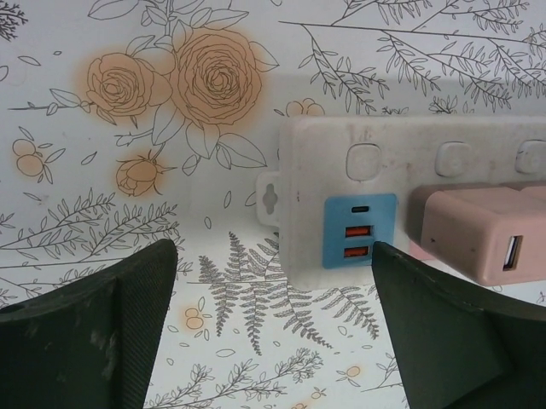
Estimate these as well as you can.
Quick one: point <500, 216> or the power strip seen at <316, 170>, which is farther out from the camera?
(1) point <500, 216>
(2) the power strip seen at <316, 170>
2
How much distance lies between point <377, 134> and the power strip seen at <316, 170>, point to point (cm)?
3.0 cm
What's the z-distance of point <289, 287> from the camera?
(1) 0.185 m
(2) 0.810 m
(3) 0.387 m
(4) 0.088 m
1
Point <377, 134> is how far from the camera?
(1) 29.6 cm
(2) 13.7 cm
2
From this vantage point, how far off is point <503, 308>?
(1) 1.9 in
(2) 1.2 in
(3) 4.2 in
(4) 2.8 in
4
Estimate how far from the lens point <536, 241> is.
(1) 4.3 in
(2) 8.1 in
1
